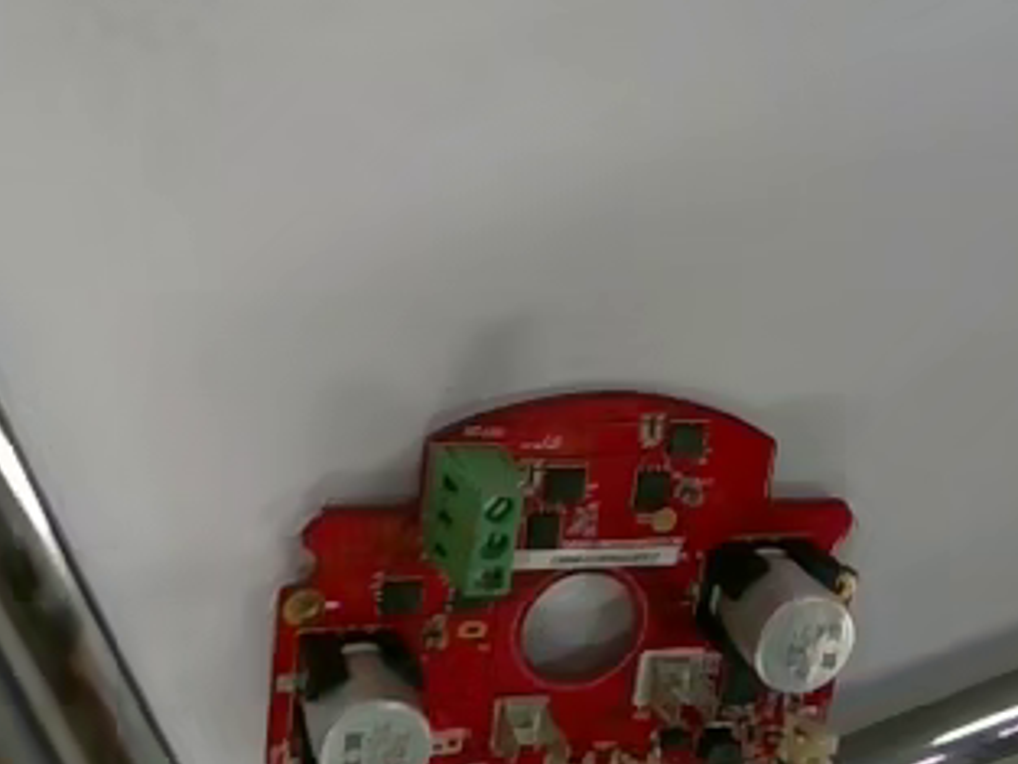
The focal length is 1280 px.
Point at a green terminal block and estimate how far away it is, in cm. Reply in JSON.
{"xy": [473, 518], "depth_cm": 16.7}
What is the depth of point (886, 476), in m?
0.199
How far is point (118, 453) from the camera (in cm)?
17.1
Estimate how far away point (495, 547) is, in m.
0.169
